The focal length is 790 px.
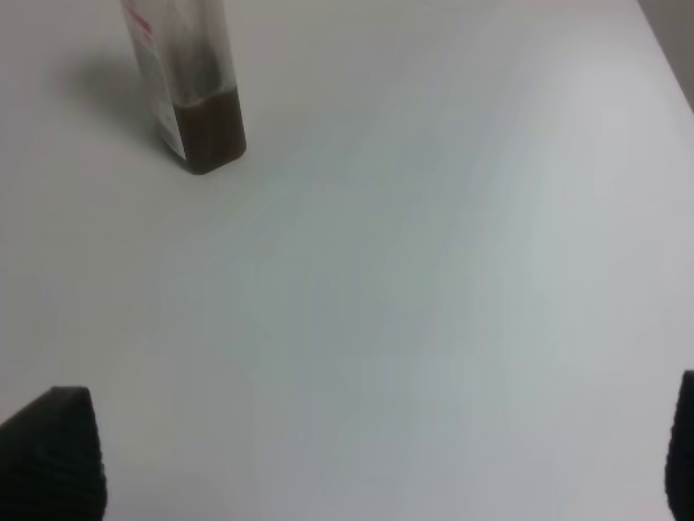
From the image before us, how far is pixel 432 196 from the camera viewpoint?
463 mm

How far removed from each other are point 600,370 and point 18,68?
0.402 metres

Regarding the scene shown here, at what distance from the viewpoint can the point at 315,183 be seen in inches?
18.42

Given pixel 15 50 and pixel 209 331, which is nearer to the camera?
pixel 209 331

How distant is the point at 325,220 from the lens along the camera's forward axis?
1.479 feet

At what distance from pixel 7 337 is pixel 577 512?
0.929 feet

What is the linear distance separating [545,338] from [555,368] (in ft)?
0.057

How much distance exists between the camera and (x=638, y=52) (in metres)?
0.547

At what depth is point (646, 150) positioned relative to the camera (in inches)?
19.25

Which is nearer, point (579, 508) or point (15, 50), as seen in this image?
point (579, 508)

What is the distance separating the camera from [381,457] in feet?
1.198

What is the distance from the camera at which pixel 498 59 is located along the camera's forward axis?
1.770 feet

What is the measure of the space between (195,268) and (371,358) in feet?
0.356

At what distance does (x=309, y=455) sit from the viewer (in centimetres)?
36.6

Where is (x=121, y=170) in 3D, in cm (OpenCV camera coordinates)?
(-13.1, -5.3, 47.0)

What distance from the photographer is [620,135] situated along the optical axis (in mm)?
497

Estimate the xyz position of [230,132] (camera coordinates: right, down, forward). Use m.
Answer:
(-0.067, -0.074, 0.460)

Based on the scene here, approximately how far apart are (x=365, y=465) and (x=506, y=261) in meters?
0.142

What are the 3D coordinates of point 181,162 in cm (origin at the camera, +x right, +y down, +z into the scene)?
(-9.8, -5.8, 47.6)

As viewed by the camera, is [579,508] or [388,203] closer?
[579,508]

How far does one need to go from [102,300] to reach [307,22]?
0.837ft
